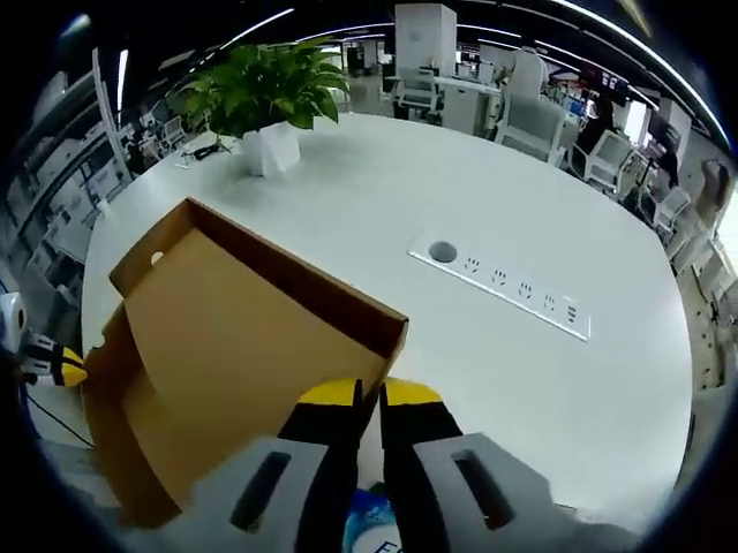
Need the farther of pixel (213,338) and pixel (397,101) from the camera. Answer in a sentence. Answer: Pixel (397,101) is the more distant one.
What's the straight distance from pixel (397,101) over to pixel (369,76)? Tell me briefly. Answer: Approximately 279.9 centimeters.
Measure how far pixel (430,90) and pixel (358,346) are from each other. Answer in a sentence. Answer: They're about 309.8 centimeters apart.
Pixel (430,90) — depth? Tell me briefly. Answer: Somewhere near 221.5 centimeters.
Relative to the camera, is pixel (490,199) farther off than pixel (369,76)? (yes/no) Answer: No
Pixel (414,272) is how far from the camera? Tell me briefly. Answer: 31.1 centimeters.
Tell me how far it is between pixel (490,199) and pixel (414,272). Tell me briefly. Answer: Around 24.7 centimeters.
